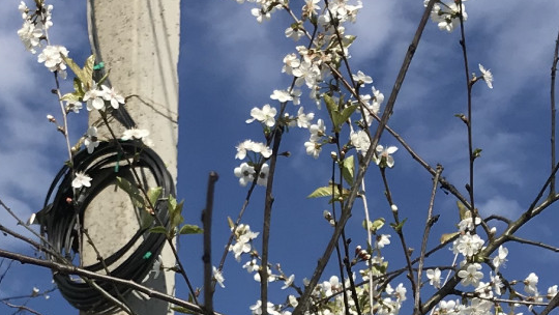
Question: Looking at the picture, what's the actual width of the coiled cable bundle at (72, 222)? Give it in m. Round it. Leave out the unit.
Answer: 0.3

Question: How far is the coiled cable bundle at (72, 222) from me, looking through this camera? Give it in m. Round it. Leave out the unit.
Answer: 3.0

